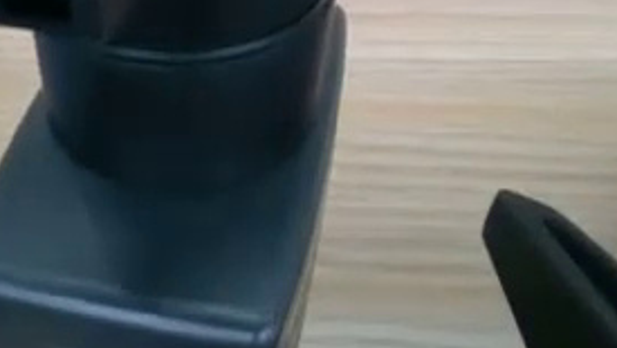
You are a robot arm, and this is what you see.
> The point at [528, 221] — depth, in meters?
Its depth is about 0.120 meters.
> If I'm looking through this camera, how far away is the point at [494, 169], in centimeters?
The point at [494, 169] sits about 24.6 centimeters away.
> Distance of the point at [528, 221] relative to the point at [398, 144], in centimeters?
Just about 13.0 centimeters.
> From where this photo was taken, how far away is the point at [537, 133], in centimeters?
Depth: 26.2 centimeters.
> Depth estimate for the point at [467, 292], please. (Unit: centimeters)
The depth is 20.8 centimeters.
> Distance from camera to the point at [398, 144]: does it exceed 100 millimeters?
Yes
